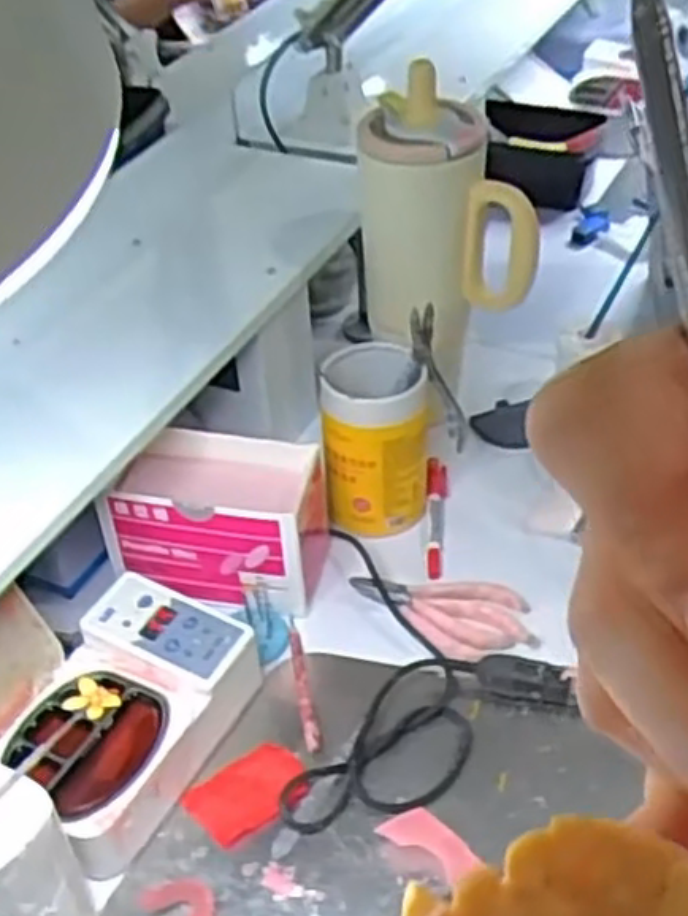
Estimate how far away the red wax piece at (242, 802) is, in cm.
68.0
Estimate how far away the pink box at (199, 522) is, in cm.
79.8
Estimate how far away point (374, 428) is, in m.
0.79
